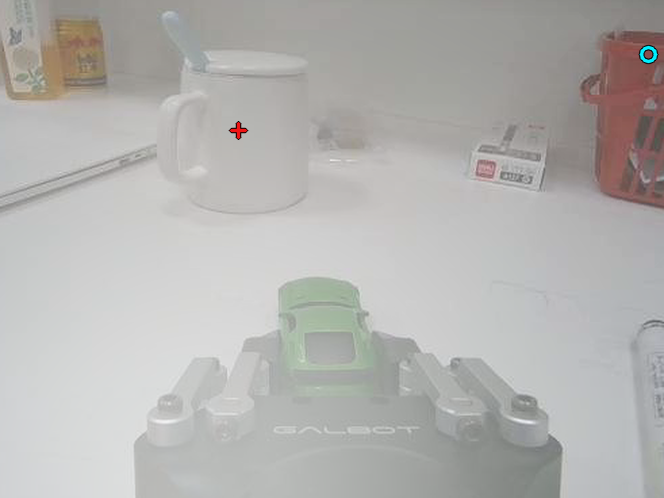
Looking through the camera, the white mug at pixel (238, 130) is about thirty-three centimetres away.
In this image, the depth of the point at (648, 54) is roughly thirty-six centimetres.
